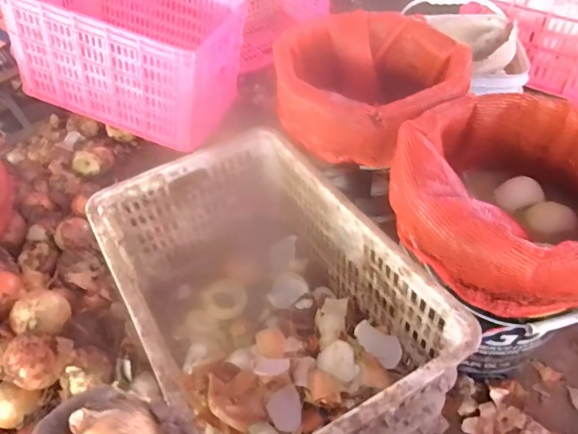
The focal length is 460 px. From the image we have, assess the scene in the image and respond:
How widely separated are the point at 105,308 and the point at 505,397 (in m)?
0.714

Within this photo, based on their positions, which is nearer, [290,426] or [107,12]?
[290,426]

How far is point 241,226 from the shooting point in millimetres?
947

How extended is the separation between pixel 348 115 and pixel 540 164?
339mm

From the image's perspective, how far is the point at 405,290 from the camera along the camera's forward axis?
2.136 feet

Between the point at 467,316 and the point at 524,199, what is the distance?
0.272 m

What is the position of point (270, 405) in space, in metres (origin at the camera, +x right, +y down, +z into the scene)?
(-0.026, 0.261, 0.638)

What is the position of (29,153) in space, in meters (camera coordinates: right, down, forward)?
(-0.690, -0.168, 1.202)

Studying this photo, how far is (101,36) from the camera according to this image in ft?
3.360

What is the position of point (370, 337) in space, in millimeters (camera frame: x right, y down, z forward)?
(125, 187, 722)

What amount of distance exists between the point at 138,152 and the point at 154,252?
0.463 metres

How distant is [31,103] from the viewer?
1420 millimetres

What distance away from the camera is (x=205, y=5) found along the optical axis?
4.185ft

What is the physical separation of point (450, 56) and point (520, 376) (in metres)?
0.560

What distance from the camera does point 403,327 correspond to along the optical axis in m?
0.712

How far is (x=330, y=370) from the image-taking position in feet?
2.194

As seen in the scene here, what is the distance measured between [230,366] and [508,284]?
16.35 inches

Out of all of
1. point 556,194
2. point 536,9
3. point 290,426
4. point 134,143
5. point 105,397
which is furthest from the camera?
point 134,143

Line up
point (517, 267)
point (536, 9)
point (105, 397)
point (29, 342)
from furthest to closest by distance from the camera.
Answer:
1. point (536, 9)
2. point (29, 342)
3. point (517, 267)
4. point (105, 397)

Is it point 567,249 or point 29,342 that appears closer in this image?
point 567,249

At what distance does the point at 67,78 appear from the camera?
1.147 meters

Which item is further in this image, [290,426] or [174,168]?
[174,168]

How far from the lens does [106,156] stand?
1180mm
